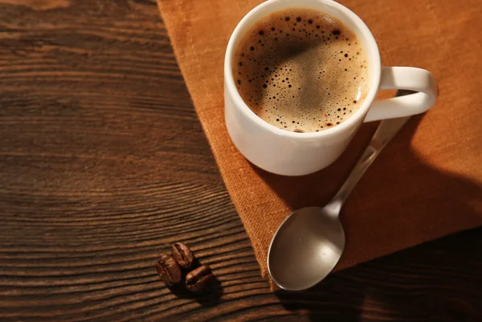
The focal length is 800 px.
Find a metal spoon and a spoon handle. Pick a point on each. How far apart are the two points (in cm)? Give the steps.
Metal spoon: at (320, 228), depth ≈ 32.1 cm
Spoon handle: at (369, 157), depth ≈ 32.4 cm
Difference in the image plane ≈ 3.5 cm
Depth difference = 32.4 - 32.1 = 0.3 cm
Straight-line distance = sqrt(difference in the image plane^2 + depth difference^2) = sqrt(3.5^2 + 0.3^2) = 3.5 cm
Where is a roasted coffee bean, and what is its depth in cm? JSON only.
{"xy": [169, 270], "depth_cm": 32.2}
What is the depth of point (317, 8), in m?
0.304
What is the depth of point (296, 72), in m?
0.306
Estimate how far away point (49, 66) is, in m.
0.346
